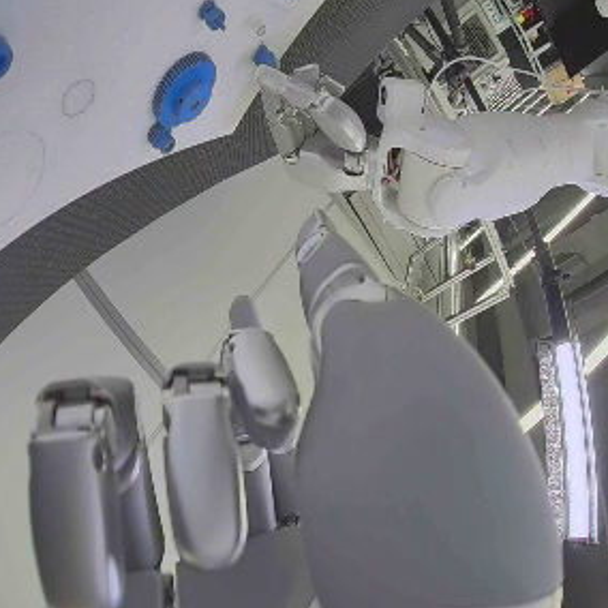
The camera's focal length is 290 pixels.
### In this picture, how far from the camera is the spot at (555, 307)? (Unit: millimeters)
562mm

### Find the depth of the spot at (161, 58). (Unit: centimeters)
18.8cm

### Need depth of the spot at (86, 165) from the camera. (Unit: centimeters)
20.6cm

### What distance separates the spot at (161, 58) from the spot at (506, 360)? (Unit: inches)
127.2in

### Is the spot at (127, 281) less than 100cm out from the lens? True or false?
True

